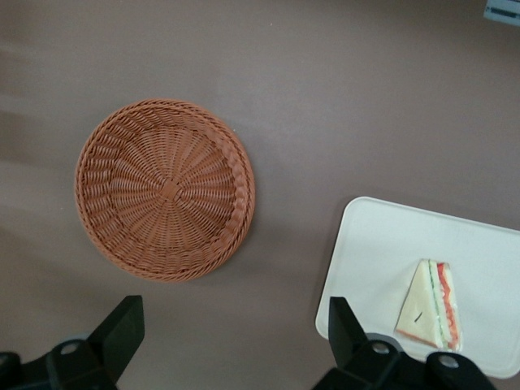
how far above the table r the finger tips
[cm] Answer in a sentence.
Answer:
The drop is 39.0 centimeters.
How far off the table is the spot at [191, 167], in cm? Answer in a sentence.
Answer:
Its height is 1.6 centimeters.
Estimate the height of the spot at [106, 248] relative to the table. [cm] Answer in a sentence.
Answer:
Its height is 5.2 centimeters.
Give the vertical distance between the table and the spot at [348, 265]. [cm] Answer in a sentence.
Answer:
It's 0.0 centimeters up.
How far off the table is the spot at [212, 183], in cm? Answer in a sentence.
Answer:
Its height is 1.6 centimeters.
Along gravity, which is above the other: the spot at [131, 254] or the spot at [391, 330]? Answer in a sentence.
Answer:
The spot at [131, 254] is higher.
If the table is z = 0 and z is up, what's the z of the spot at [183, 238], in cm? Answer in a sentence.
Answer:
Its height is 1.6 centimeters.
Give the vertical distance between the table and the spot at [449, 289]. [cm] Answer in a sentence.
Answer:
It's 2.7 centimeters up.
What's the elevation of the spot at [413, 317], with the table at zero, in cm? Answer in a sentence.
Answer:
Its height is 1.5 centimeters.
